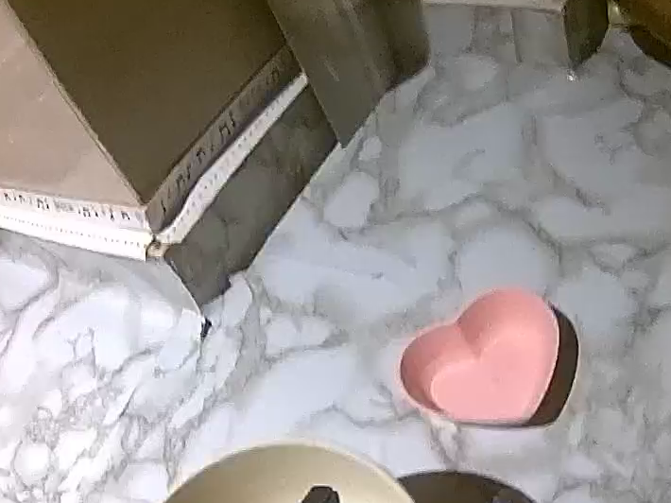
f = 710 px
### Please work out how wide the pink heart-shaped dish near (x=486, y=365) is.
Around 2.7 in across.

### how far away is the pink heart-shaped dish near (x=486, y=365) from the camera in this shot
Its depth is about 13.2 in.

